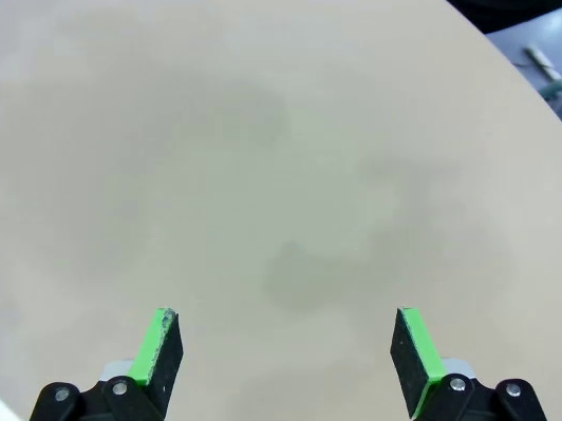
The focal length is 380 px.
Along the camera's viewing axis, the spot at pixel (336, 126) is 12.0in out.
From the viewpoint of this photo, the spot at pixel (194, 74) is 11.6in away.
Looking at the spot at pixel (459, 307) and the spot at pixel (538, 74), the camera sits closer to the spot at pixel (459, 307).
